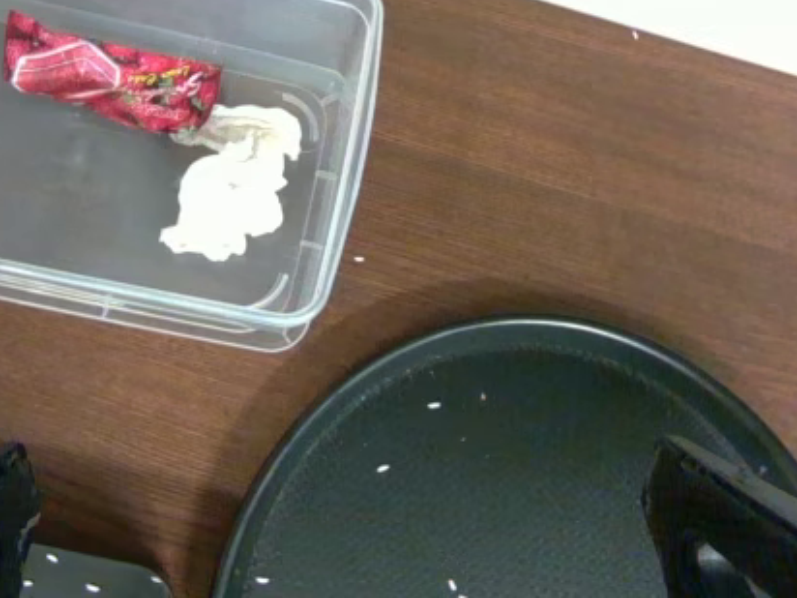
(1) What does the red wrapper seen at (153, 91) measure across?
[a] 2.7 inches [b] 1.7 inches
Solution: b
